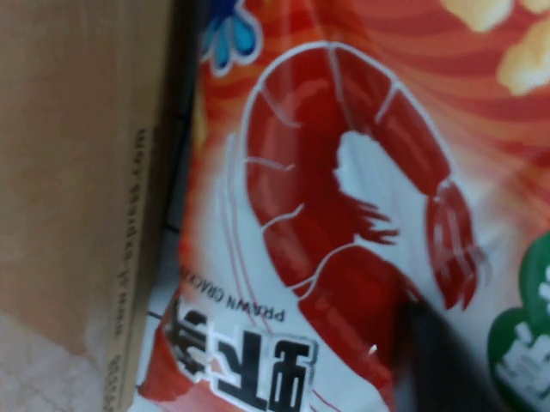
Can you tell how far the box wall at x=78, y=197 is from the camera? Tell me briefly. It's 6.2 inches away.
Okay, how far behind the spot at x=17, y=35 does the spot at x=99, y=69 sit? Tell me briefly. 1.2 inches.
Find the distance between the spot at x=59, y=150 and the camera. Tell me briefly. Estimated at 5.6 inches.
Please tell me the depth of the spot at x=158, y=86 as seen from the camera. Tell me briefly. It's about 7.1 inches away.
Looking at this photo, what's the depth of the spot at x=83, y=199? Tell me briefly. Its depth is about 6.3 inches.
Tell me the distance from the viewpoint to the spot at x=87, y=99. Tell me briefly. Depth: 5.7 inches.
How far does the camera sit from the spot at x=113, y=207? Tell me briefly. Around 7.1 inches.
